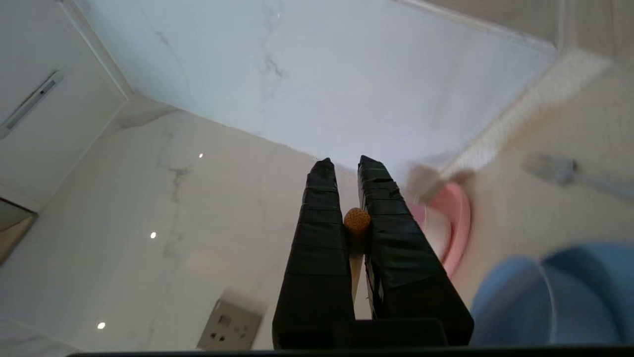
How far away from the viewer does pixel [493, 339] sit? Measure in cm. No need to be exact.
Roughly 30 cm

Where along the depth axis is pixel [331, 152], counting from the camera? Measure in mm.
Roughly 733 mm

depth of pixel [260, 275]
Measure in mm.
Roughly 649 mm

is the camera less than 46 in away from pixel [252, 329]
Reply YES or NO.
YES

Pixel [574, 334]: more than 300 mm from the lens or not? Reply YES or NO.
NO

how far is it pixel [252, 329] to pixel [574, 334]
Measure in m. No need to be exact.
Roughly 0.53 m

